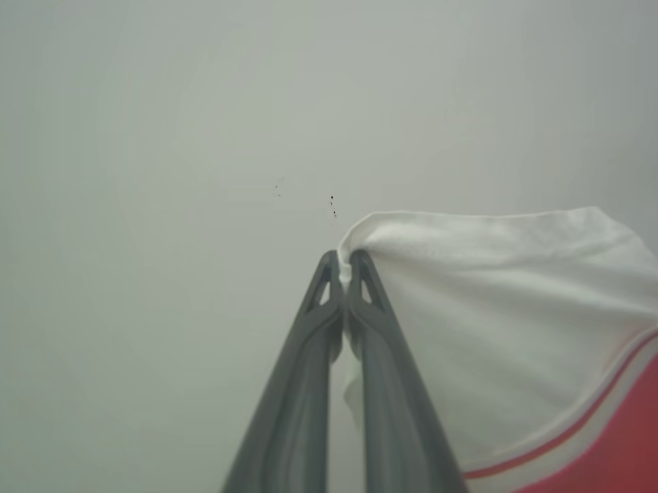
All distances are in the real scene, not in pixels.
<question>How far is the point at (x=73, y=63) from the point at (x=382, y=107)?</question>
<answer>about 36.6 cm</answer>
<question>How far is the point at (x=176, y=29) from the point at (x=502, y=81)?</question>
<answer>about 39.3 cm</answer>
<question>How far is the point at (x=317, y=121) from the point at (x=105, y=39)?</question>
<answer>about 26.9 cm</answer>
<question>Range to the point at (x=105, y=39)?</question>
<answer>about 39.6 cm</answer>
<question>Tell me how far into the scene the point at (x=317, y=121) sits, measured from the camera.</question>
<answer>about 39.3 cm</answer>
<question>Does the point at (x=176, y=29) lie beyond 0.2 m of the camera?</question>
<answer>yes</answer>
